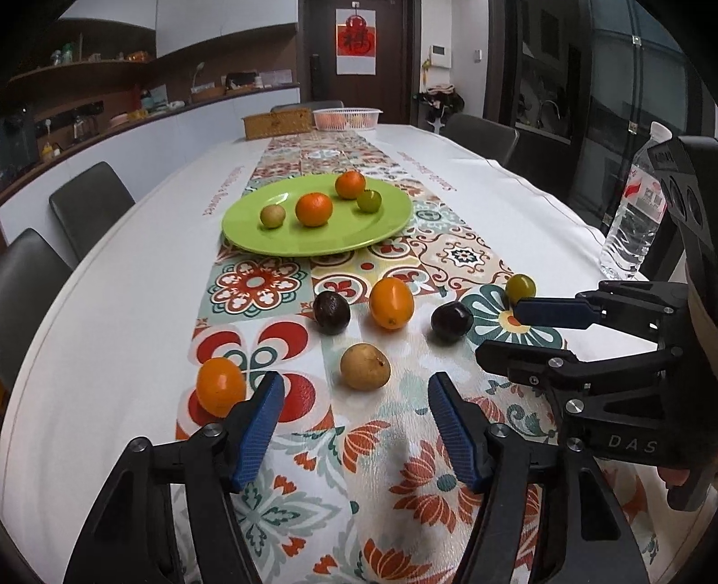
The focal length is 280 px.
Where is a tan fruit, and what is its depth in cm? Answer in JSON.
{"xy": [365, 368], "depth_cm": 14.3}
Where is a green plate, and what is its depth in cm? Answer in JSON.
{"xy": [350, 227], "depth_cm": 28.7}
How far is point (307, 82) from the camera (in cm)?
165.6
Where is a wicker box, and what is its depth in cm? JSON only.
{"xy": [292, 120], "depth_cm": 82.3}
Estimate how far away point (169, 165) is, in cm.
126.7
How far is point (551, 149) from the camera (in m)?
1.641
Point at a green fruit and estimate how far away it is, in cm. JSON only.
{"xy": [519, 286], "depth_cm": 19.5}
